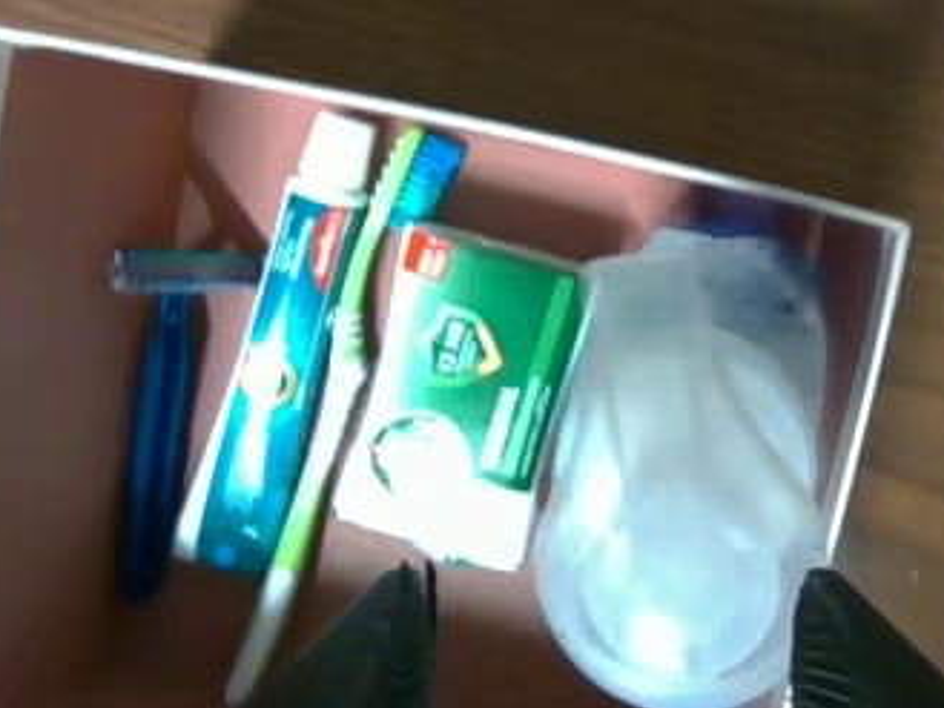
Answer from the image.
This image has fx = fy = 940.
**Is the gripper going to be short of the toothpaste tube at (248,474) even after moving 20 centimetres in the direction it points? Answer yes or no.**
no

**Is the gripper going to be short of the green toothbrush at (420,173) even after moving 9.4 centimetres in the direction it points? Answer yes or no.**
yes

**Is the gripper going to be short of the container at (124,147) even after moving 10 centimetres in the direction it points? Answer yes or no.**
yes

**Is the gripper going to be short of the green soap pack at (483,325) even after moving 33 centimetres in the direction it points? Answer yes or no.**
no

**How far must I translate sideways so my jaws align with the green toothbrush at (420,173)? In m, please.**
Seen from the wrist camera, the green toothbrush at (420,173) is offset from the fingertips by 0.055 metres to the left.

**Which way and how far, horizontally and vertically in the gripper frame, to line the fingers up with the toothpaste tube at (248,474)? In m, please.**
The in-plane displacement from the gripper axis to the toothpaste tube at (248,474) amounts to 0.107 metres to the left and 0.088 metres down.

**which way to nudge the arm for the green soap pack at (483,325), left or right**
The lateral correction needed for the green soap pack at (483,325) is to the left.

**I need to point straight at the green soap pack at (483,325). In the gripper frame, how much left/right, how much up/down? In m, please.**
The in-plane displacement from the gripper axis to the green soap pack at (483,325) amounts to 0.035 metres to the left and 0.037 metres down.

